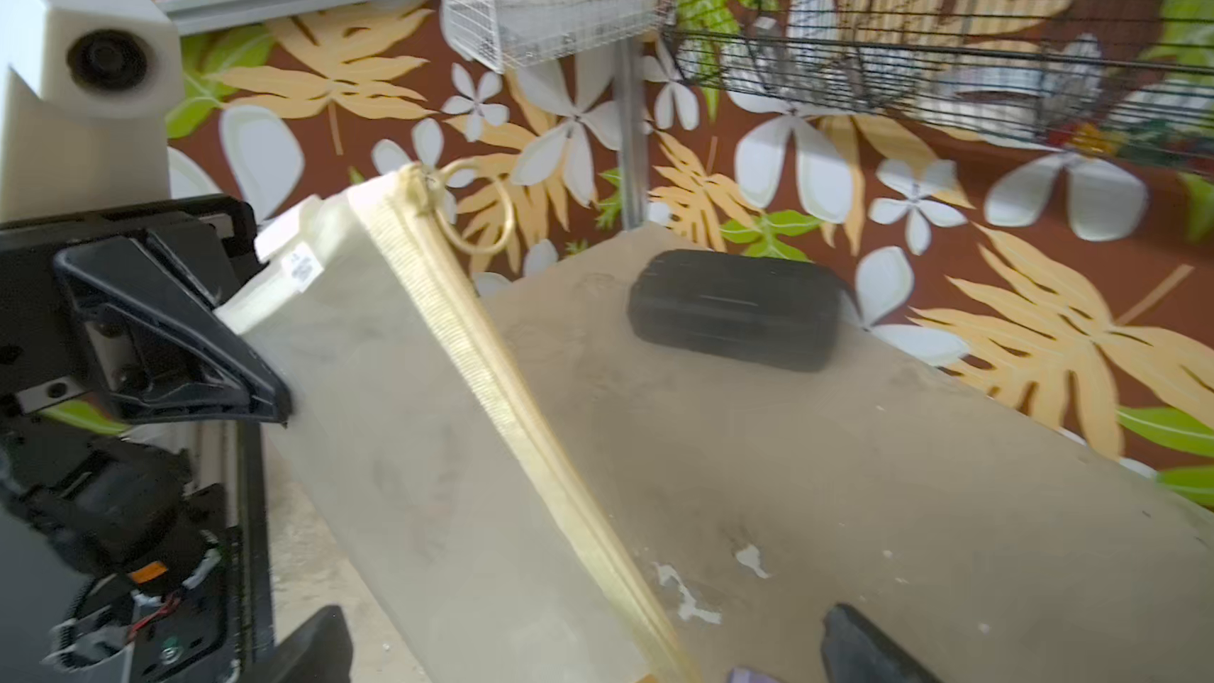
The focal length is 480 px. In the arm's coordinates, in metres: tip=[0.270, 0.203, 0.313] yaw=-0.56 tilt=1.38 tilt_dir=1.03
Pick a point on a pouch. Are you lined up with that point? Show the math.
Pouch: at (466, 468)
Going straight down, the gripper lands: below the image
Offset right in the image ≈ -0.037 m
Offset up in the image ≈ 0.050 m
Image right, in the arm's axes = (cos(yaw), sin(yaw)) = (cos(-0.56), sin(-0.56)) = (0.847, -0.531)
Image up, in the arm's axes = (-sin(yaw), cos(yaw)) = (0.531, 0.847)
Move = offset right × image right + offset up × image up = -0.037 × (0.847, -0.531) + 0.050 × (0.531, 0.847) = (-0.005, 0.062) m
New position = tip + move = (0.270, 0.203) + (-0.005, 0.062) = (0.265, 0.265) m
Distance to move = √((-0.005)² + 0.062²) = 0.062 m
Lined up (within 0.02 m)? 0.062 ≥ 0.02, so no
